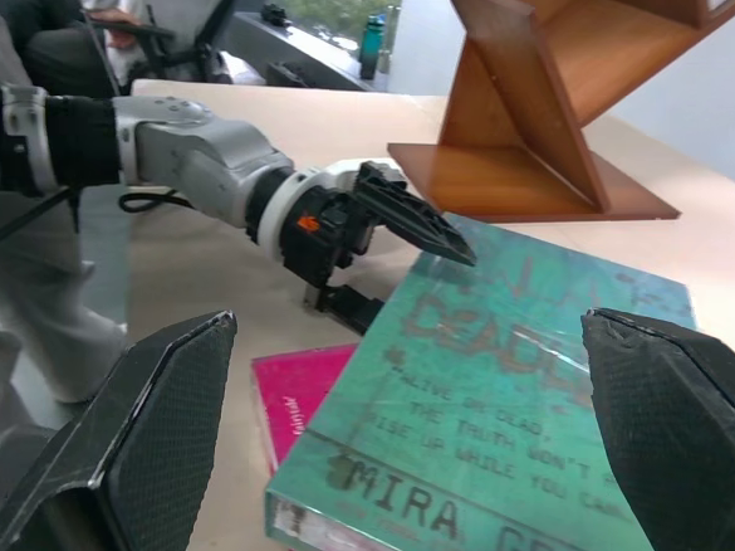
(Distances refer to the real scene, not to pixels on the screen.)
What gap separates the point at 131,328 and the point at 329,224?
133 millimetres

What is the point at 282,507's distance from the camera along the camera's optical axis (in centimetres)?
17.5

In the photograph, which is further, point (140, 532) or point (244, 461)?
point (244, 461)

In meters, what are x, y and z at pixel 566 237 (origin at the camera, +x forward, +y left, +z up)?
(0.450, -0.180, 0.035)

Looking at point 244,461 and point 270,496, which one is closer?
point 270,496

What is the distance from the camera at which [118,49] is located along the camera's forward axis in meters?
1.17

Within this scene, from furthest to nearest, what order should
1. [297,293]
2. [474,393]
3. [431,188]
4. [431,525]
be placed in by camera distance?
[431,188], [297,293], [474,393], [431,525]

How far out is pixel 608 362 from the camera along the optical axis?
8.9 centimetres

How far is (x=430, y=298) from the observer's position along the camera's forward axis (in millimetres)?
268

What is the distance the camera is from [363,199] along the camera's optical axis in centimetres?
27.6

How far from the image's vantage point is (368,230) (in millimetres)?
296

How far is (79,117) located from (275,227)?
15.1 centimetres

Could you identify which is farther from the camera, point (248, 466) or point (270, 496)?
point (248, 466)

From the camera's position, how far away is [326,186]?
0.31 metres

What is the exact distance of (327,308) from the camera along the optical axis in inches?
12.50

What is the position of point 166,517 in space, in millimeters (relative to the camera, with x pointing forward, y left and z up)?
(68, 28, -34)

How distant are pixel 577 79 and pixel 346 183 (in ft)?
0.90

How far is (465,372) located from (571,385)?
0.05m

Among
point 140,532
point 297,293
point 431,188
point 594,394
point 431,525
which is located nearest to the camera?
point 140,532

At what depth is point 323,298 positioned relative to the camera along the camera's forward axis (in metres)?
0.32

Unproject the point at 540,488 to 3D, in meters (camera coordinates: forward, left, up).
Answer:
(0.183, -0.064, -0.079)

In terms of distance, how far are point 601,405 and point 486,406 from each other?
12.4cm

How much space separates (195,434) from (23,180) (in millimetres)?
308
